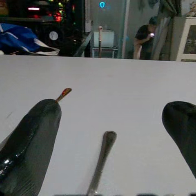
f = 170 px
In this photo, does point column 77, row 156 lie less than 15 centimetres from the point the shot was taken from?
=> No.
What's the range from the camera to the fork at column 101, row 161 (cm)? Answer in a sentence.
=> Along the camera's viewing axis, the fork at column 101, row 161 is 21.9 centimetres out.
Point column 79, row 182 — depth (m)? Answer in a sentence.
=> Point column 79, row 182 appears at a camera distance of 0.194 metres.
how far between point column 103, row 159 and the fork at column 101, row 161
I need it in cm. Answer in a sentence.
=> Point column 103, row 159 and the fork at column 101, row 161 sit about 0.3 centimetres from each other.
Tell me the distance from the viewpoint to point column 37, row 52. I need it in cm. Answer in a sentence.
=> Point column 37, row 52 has a depth from the camera of 80.5 centimetres.
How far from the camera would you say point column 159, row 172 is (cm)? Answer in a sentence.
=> Looking through the camera, point column 159, row 172 is about 20.4 centimetres away.
